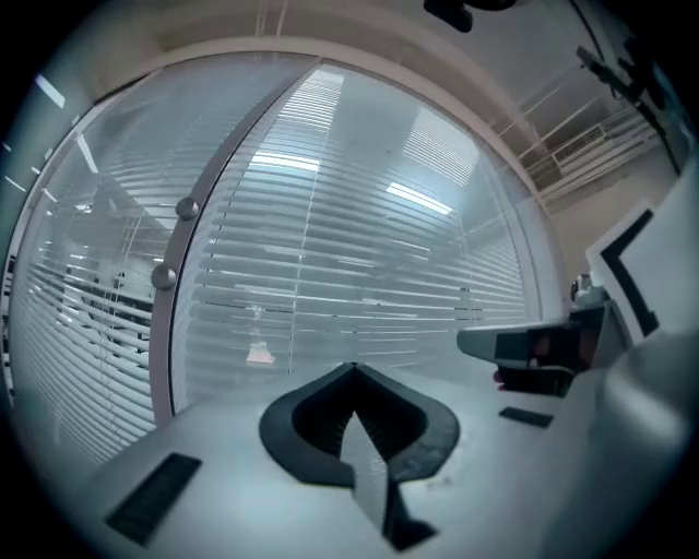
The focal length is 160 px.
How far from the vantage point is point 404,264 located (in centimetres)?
29.3

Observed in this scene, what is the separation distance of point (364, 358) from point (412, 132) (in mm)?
688

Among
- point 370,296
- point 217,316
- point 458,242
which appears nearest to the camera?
point 217,316

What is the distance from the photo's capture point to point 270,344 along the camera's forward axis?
200mm

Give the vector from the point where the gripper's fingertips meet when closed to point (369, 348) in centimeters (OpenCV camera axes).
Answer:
(2.0, 5.3, 13.0)

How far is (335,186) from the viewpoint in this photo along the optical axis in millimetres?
285

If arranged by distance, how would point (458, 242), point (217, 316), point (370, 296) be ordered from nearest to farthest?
point (217, 316)
point (370, 296)
point (458, 242)

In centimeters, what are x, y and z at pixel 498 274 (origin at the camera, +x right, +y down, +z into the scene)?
(44.5, -1.5, 40.0)

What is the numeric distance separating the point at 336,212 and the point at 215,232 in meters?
0.20

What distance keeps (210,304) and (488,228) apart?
721mm

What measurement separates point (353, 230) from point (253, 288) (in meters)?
0.18

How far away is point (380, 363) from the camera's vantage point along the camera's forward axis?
0.787 ft

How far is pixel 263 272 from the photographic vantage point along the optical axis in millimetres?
217

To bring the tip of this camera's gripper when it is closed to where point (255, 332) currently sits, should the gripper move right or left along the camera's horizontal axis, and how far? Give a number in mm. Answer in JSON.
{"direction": "left", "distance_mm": 136}

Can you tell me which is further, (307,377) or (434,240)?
(434,240)

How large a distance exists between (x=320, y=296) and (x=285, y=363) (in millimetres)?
105

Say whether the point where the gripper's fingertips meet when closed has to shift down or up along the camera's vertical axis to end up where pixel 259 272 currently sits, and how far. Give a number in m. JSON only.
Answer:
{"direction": "up", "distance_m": 0.063}

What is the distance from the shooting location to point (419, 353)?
0.866 feet

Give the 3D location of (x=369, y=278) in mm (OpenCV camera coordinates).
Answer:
(30, -1, 265)

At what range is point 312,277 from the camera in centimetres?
23.8

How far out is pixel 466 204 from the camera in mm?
421

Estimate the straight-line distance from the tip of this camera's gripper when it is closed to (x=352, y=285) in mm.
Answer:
151

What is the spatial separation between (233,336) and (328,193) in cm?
27.4

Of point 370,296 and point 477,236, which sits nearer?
point 370,296

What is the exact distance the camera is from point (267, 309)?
0.21 metres

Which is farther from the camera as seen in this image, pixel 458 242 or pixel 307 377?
pixel 458 242

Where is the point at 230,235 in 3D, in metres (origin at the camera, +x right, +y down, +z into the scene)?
(-0.180, -0.066, 0.210)
